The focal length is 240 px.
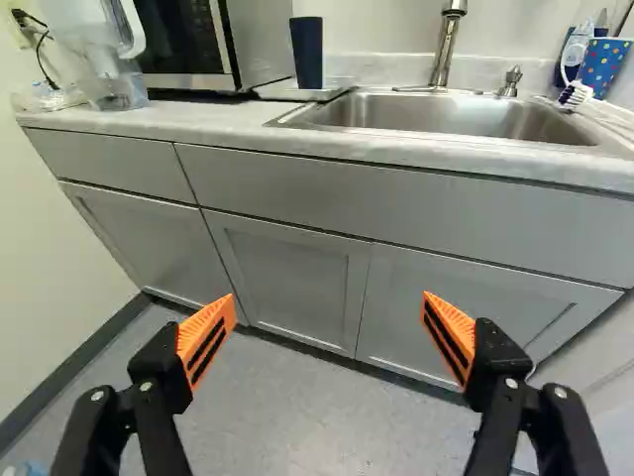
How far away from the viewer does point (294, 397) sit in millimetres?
830

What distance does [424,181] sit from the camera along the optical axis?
1.254 ft

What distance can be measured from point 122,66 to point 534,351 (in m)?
1.223

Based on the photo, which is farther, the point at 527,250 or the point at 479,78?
the point at 479,78

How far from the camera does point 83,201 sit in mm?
790

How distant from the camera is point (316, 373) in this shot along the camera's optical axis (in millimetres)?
890

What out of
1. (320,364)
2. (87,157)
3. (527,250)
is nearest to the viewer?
(527,250)

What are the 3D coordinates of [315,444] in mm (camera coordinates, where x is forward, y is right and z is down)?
(734, -34, 613)

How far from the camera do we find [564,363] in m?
0.508

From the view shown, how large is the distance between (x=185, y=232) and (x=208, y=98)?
0.385m

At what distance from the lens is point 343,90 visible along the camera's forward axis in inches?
26.04

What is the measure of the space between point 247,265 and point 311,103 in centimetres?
47.7

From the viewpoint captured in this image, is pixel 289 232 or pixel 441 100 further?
pixel 441 100

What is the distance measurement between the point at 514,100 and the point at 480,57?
187 mm

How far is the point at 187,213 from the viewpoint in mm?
633

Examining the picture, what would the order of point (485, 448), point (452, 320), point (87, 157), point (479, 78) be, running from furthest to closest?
point (479, 78) → point (87, 157) → point (452, 320) → point (485, 448)

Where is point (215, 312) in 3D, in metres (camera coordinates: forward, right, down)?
(0.153, -0.072, 0.042)

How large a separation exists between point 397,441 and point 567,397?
85.5 centimetres

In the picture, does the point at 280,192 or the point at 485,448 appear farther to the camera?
the point at 280,192

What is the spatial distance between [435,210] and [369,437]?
750mm

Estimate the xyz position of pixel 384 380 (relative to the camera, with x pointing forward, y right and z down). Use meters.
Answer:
(0.873, 0.215, 0.488)

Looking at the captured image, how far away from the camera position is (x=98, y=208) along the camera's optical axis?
2.561 ft

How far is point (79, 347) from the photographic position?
90.3 cm
